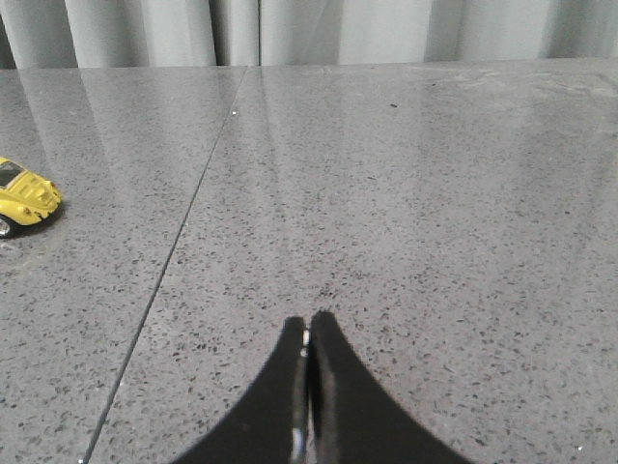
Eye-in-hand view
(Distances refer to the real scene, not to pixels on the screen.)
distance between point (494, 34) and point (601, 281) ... 527 millimetres
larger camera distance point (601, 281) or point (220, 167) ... Point (220, 167)
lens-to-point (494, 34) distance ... 663 millimetres
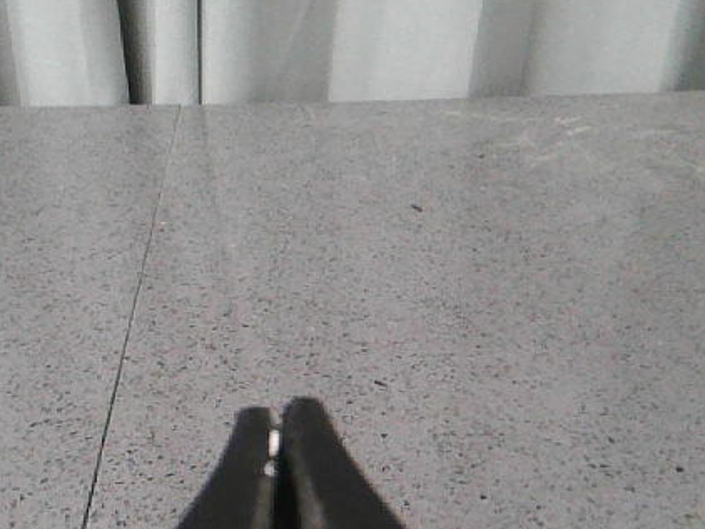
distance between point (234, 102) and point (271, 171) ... 137 millimetres
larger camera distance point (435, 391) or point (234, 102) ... Point (234, 102)
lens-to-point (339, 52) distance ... 701 millimetres
